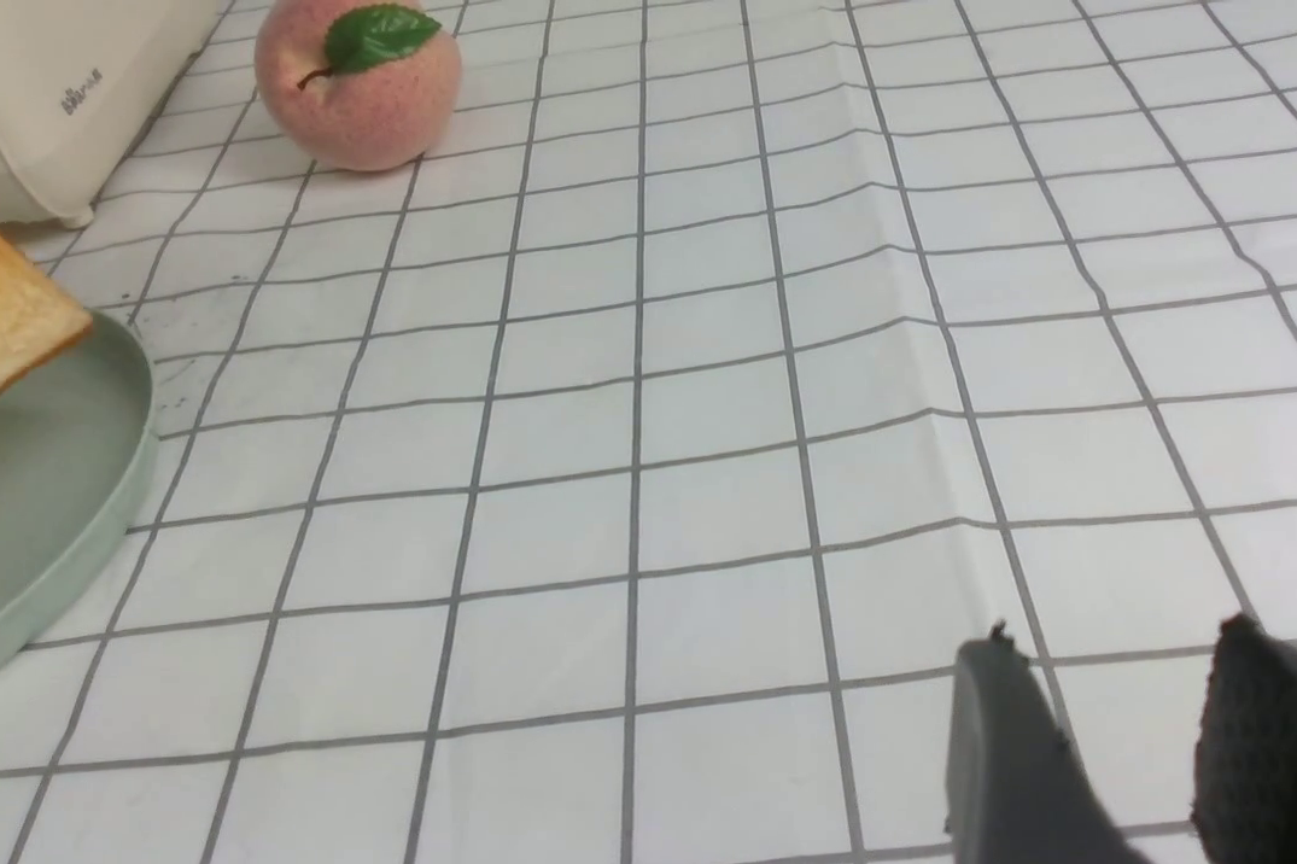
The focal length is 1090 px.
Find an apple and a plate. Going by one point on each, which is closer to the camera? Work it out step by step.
Apple: pixel (358, 68), depth ≈ 40.6 cm
Plate: pixel (16, 496), depth ≈ 33.3 cm
Comparison: 33.3 < 40.6
Closer to the camera: plate
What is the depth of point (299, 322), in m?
0.382
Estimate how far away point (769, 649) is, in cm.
25.4
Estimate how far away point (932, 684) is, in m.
0.240
